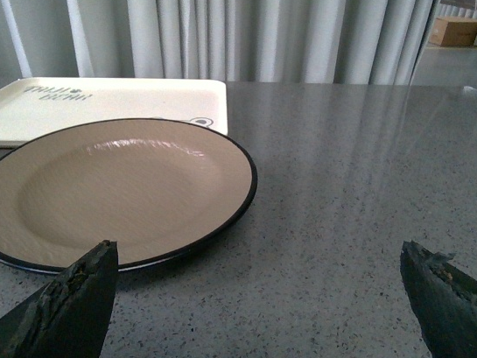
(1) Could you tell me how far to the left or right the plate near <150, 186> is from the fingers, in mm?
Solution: left 75
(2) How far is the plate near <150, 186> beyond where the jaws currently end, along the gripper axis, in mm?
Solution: 199
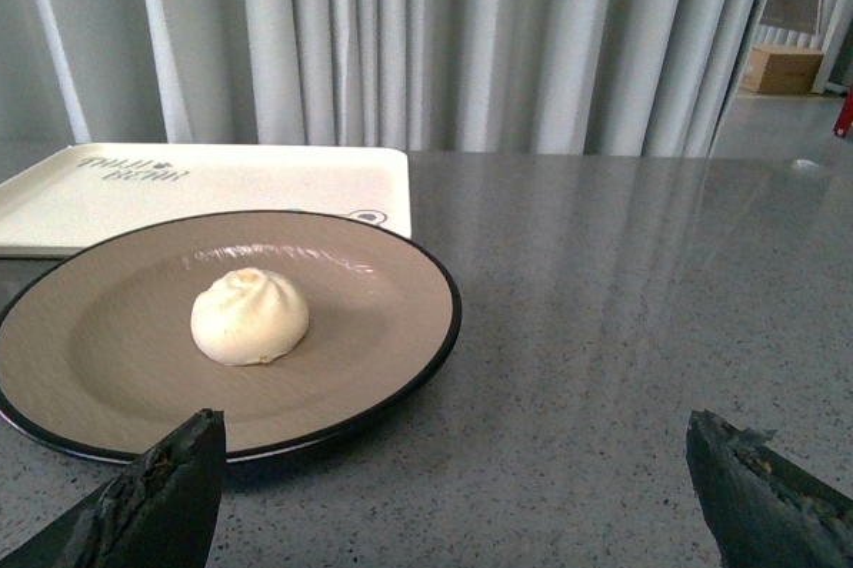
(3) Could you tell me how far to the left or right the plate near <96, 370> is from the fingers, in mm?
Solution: left 149
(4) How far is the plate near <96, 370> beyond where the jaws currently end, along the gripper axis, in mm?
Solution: 137
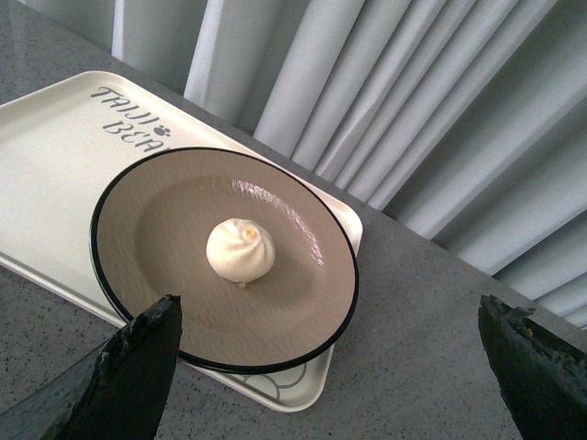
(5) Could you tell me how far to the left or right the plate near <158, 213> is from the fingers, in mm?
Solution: left 126
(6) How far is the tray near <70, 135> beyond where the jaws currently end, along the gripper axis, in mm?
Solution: 303
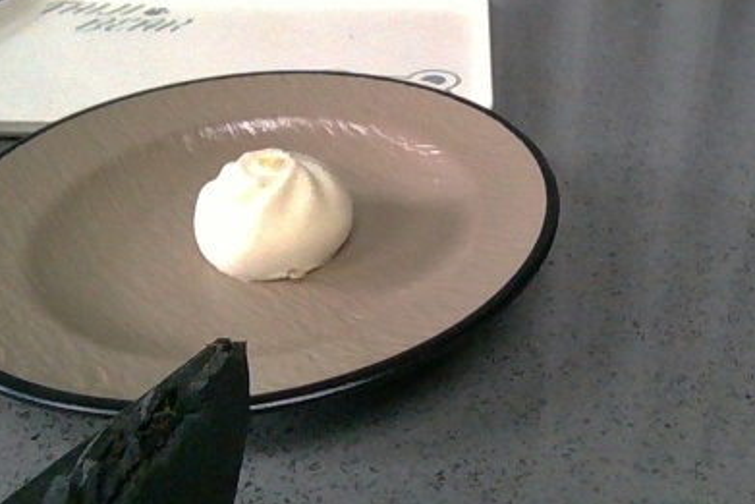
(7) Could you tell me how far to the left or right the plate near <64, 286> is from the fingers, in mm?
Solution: left 153
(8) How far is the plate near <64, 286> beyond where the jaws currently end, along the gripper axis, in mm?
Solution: 137
